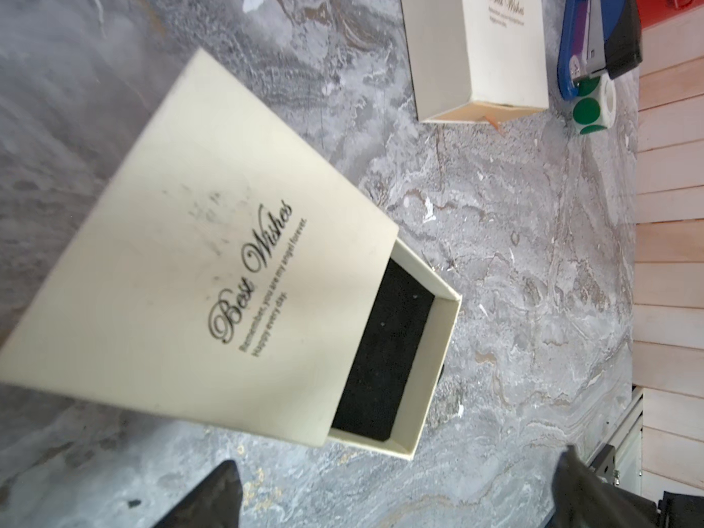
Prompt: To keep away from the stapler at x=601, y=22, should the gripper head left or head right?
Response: left

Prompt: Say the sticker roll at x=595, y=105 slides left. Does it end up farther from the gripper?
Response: nope

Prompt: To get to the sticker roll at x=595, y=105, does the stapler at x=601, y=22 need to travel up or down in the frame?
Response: down

